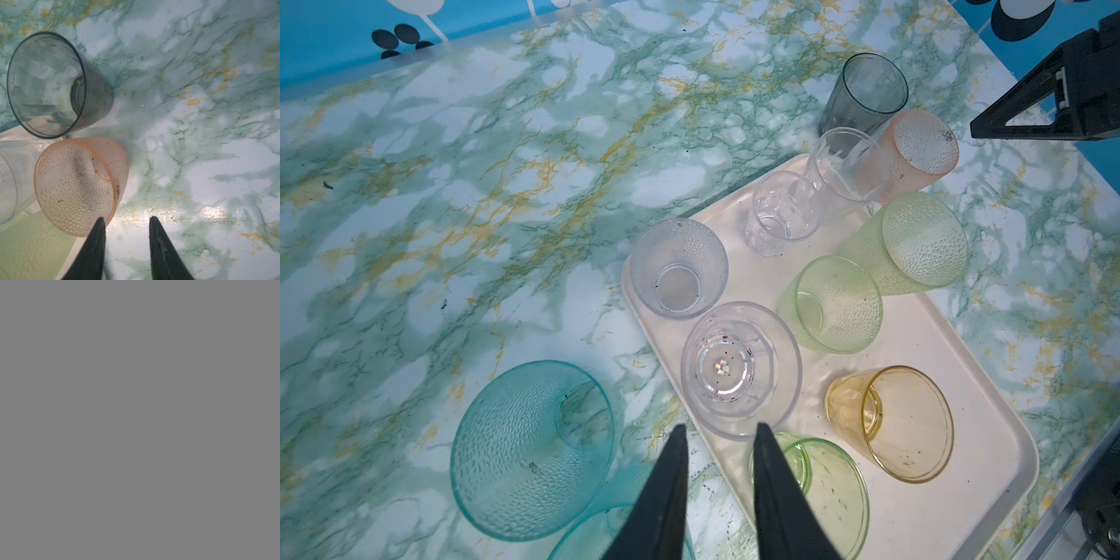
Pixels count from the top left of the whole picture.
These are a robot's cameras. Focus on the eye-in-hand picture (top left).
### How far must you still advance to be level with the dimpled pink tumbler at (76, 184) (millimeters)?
66 mm

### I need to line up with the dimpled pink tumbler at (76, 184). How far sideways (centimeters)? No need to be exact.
5 cm left

